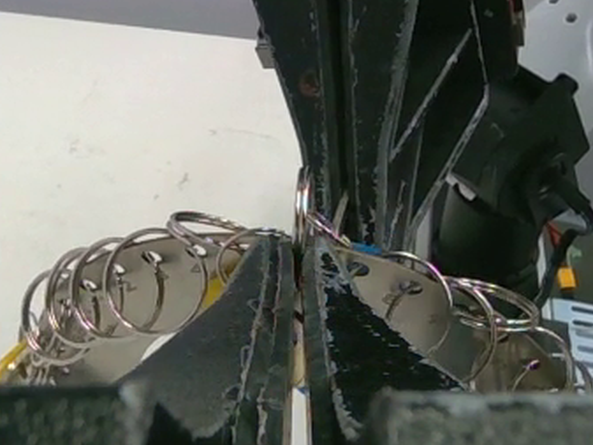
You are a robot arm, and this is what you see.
the point at (509,13) observed depth (mm)	199
farther target (the point at (231,62), the point at (495,164))	point at (231,62)
point-to-point distance the point at (231,62)–the point at (273,324) (mm)	583
foreground pick, the point at (571,34) vs the point at (182,196)	point at (571,34)
range to the point at (273,324) (mm)	99
measured depth of the point at (132,159) (mm)	566
